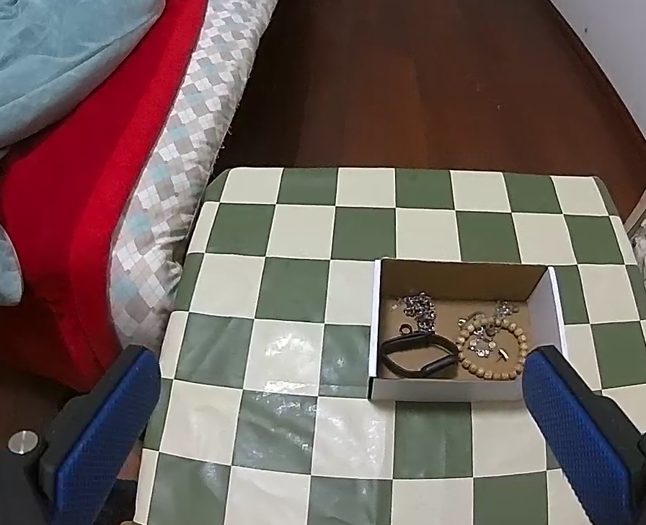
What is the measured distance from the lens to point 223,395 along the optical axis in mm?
413

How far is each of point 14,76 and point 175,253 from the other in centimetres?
40.3

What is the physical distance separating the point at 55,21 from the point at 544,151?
4.230 ft

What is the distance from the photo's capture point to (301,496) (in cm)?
35.7

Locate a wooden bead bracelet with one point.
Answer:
[516,343]

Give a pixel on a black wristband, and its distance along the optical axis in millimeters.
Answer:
[417, 355], 423 millimeters

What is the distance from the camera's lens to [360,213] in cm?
52.6

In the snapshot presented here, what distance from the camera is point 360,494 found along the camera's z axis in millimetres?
355

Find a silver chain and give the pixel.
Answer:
[419, 306]

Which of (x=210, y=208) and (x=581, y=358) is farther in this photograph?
(x=210, y=208)

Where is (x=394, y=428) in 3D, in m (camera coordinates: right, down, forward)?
(0.065, 0.155, 0.387)

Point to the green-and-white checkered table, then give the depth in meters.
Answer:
(306, 459), 0.376 meters

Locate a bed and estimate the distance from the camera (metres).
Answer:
[46, 133], 0.565 metres

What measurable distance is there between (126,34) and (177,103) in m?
0.203

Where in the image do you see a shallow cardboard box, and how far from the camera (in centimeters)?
(375, 328), 37.0 centimeters

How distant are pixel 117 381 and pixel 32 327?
1.854 feet

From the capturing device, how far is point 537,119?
1245mm

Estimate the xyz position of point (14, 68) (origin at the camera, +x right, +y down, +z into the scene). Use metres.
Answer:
(-0.504, -0.296, 0.535)

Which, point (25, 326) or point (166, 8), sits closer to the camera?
point (25, 326)

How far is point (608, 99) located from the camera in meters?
1.246

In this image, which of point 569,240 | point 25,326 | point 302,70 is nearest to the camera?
point 569,240

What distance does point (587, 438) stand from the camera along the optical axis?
0.076 meters

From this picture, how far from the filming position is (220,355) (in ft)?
1.428
